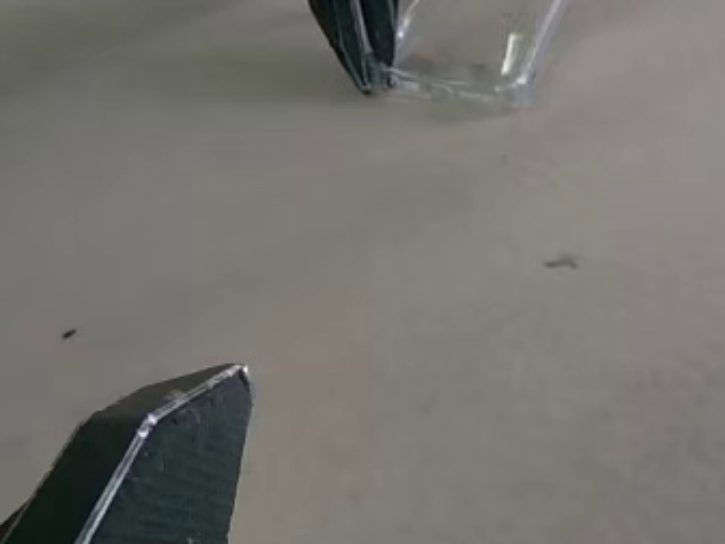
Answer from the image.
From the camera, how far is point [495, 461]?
approximately 177 mm
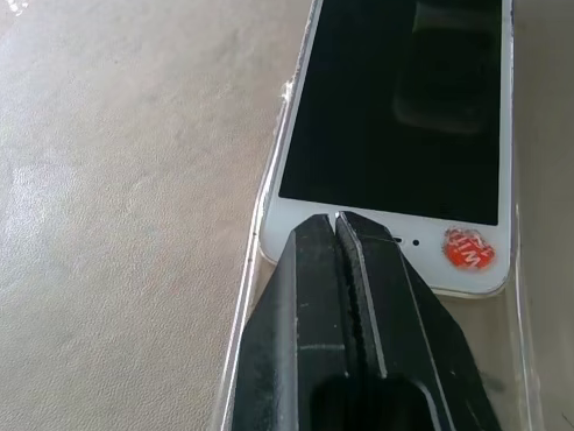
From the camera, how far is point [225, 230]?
approximately 107 mm
